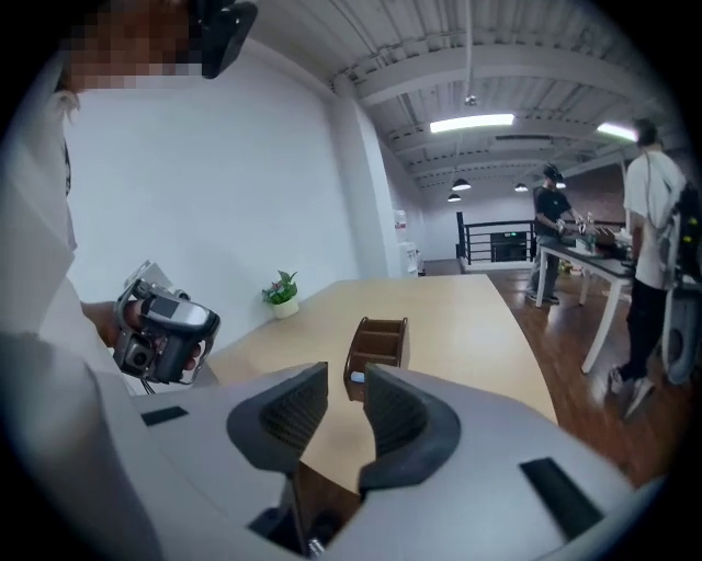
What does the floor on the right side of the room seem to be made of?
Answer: Dark brown wood planks
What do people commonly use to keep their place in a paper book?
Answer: A bookmark
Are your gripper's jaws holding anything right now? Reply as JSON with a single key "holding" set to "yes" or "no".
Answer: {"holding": "no"}
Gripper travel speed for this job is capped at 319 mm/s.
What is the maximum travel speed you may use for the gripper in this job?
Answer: The gripper's travel speed is capped at 319 mm/s.
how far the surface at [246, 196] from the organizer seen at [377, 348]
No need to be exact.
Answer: about 34 in
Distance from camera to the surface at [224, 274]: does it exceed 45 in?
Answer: no
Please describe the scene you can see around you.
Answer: A light wooden table stands in front of the gripper, with a brown compartmented box and a small potted plant on it. On the left, someone in white holds a grey handheld device, and on the right two people stand near another table. The room has white walls, a dark wood floor and a white ceiling with bright lights.
